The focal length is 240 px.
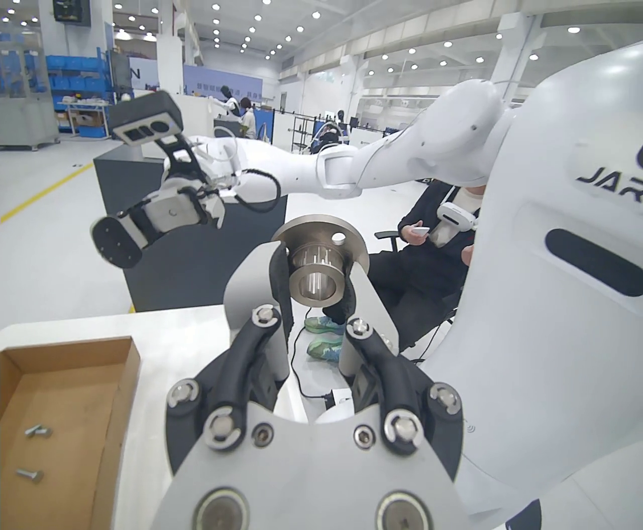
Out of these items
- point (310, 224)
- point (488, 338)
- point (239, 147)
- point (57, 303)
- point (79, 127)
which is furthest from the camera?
point (79, 127)

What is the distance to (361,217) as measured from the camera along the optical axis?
349.1cm

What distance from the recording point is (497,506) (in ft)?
0.869

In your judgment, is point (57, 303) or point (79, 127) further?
point (79, 127)

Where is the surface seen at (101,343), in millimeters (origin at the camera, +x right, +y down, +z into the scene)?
(-379, 135, 409)

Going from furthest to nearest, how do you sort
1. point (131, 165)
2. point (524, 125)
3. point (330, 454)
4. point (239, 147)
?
point (131, 165) > point (239, 147) > point (524, 125) > point (330, 454)

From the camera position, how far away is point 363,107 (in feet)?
20.915

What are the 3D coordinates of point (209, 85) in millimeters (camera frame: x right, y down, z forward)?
(-2541, -4476, 5655)

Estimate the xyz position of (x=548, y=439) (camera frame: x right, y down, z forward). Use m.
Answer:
(0.229, 0.168, 0.209)

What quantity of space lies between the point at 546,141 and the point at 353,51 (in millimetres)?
7867

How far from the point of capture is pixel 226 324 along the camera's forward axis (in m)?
0.573

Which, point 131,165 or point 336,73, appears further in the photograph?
point 336,73

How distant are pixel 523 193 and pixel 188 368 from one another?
1.875ft

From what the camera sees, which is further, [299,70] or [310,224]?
[299,70]

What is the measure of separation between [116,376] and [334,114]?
7.060 m

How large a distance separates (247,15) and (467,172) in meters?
8.021

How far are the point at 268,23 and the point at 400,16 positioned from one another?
3.133 m

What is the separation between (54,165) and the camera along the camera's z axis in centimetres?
328.7

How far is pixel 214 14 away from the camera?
17.395 feet

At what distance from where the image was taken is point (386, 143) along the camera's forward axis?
1.401ft

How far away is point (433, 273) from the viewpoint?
43.59 inches

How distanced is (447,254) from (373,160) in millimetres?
786

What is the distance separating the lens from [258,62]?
5.972 meters
